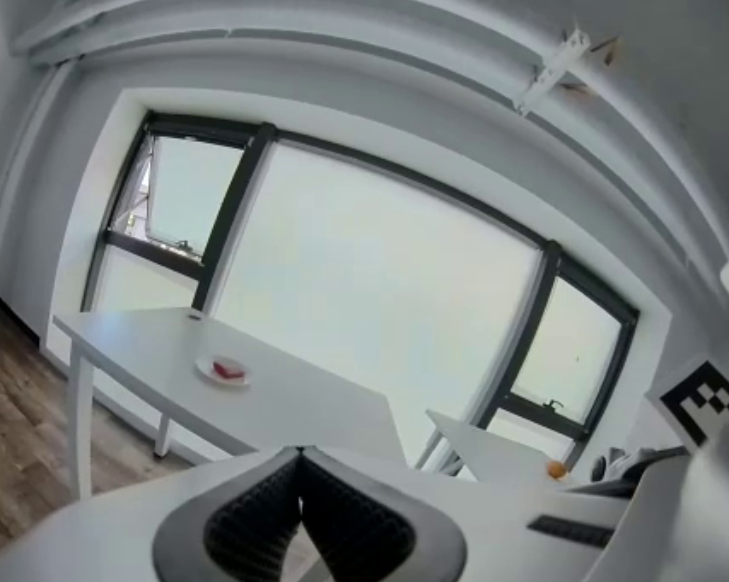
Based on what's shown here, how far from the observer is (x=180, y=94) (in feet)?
3.12

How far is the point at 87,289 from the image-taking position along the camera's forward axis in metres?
1.04

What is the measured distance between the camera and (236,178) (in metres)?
1.17

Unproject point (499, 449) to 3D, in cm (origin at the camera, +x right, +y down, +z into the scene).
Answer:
(53.6, 57.2, 85.2)

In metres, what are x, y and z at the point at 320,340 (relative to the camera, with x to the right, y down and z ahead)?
(-0.216, 0.246, 1.249)

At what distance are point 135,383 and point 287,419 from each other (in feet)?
0.99

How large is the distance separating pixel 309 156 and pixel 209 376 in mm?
1203

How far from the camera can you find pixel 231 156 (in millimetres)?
1267

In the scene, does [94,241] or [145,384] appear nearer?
[145,384]

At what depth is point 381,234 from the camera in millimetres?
1278

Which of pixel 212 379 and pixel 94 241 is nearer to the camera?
pixel 212 379

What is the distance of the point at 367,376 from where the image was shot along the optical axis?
4.147 feet

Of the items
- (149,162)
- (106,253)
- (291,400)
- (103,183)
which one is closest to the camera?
(291,400)

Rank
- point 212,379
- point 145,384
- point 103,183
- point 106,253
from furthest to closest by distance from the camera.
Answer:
1. point 106,253
2. point 103,183
3. point 212,379
4. point 145,384

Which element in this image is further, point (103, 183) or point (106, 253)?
point (106, 253)

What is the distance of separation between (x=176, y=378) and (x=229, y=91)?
4.033ft

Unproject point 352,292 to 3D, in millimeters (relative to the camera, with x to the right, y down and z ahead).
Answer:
(-57, 8, 1264)

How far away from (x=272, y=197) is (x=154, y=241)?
95.4 centimetres

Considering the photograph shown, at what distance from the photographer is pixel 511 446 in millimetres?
925

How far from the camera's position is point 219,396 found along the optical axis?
1.339ft

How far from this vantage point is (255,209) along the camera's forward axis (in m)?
1.24

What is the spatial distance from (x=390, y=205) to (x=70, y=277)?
189.2cm

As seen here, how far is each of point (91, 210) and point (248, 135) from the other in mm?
1041
